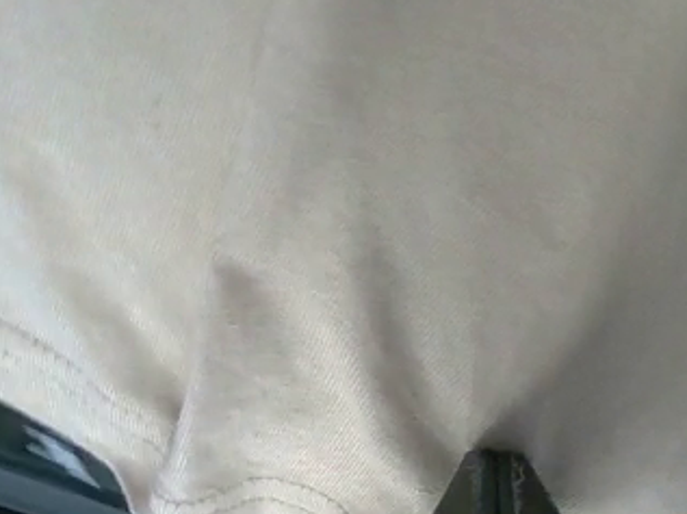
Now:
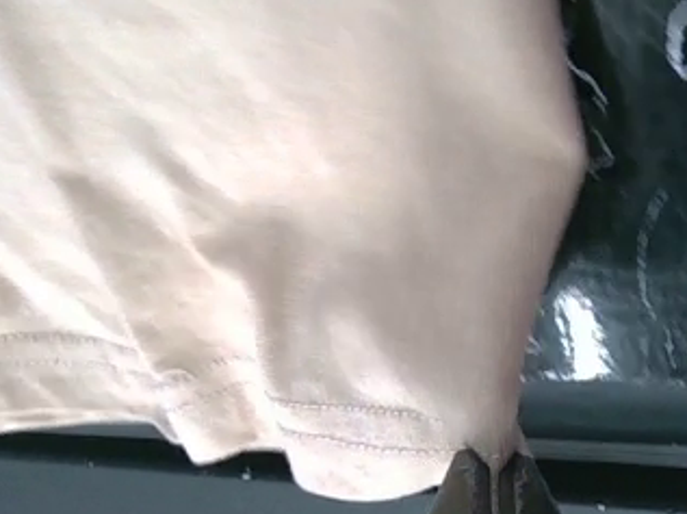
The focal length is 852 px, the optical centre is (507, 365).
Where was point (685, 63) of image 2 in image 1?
out of view
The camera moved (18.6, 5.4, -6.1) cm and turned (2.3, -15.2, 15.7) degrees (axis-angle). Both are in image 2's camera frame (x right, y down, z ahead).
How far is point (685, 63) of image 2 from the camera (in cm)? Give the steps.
In image 1: out of view, so can't triangulate
Estimated depth ≈ 13.0 cm
